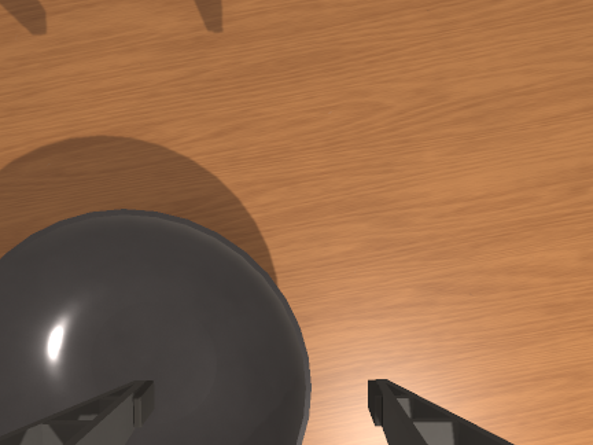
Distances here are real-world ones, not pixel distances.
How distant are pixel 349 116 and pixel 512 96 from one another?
99mm

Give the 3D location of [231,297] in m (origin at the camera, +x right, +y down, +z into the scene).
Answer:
(-0.039, 0.045, 0.312)

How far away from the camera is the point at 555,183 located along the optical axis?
32.8 centimetres

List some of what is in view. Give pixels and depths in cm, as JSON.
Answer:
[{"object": "bowl", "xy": [128, 326], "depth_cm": 32.1}]

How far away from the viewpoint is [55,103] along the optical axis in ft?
1.050

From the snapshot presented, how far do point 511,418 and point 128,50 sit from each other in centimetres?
32.9

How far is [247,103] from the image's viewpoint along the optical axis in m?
0.322

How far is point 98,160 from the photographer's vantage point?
0.321 meters

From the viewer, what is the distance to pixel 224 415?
321mm

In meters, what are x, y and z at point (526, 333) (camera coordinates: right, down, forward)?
(0.145, 0.070, 0.330)

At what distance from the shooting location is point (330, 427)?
12.97 inches

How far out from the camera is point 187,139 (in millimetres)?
322

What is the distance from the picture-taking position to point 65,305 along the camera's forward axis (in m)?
0.312
